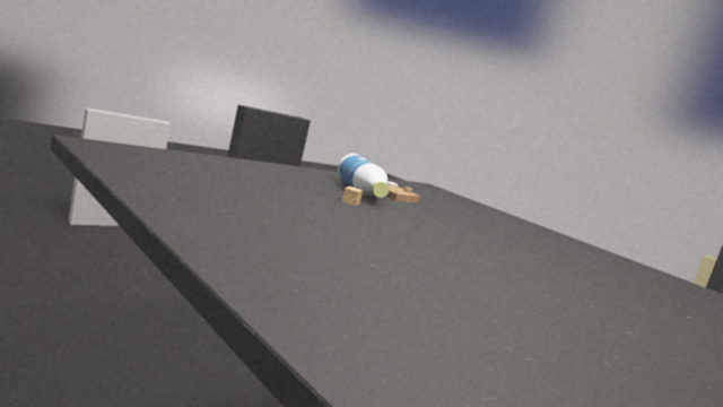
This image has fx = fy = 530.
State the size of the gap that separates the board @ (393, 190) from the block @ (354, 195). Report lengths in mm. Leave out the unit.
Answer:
158
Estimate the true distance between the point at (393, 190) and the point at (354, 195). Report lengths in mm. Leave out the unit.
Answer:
209
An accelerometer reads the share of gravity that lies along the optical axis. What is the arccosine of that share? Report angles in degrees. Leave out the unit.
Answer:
79
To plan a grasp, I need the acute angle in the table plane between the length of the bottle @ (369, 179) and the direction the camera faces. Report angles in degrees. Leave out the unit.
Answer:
19
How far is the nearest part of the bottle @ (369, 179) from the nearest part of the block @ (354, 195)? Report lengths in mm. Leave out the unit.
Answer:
25
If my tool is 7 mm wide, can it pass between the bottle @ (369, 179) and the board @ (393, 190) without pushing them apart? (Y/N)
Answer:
Y
